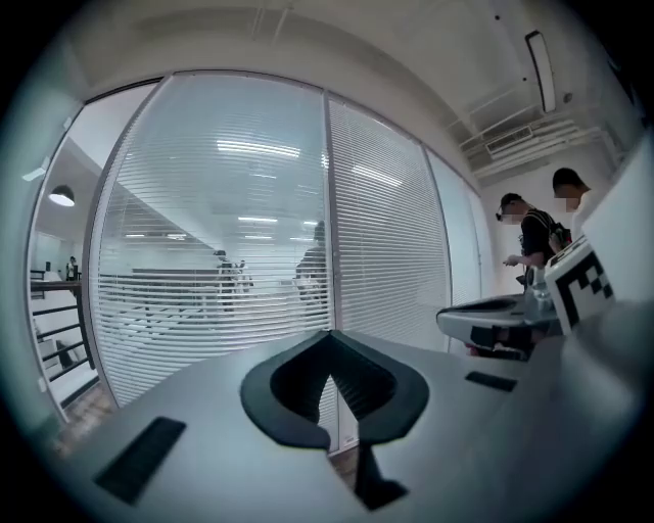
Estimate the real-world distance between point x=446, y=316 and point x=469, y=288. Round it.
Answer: 186 cm
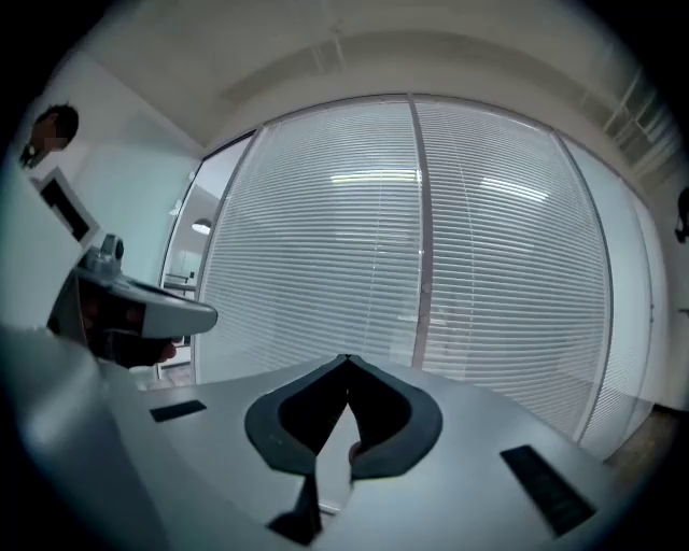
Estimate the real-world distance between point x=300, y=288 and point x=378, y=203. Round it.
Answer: 44 cm
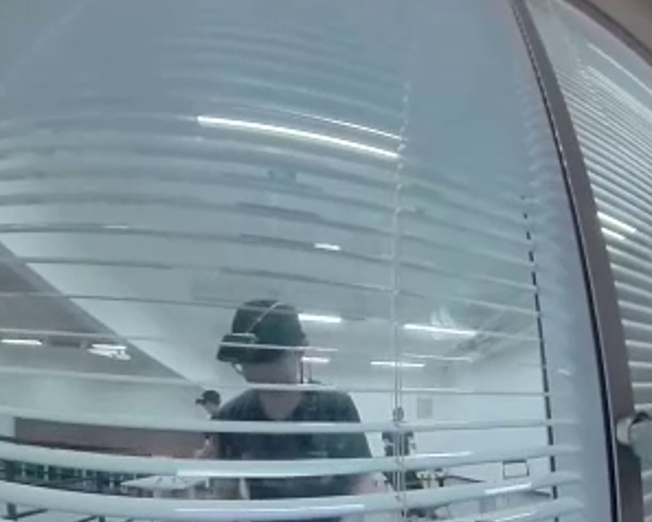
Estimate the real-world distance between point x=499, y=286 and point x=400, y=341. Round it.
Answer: 9 cm
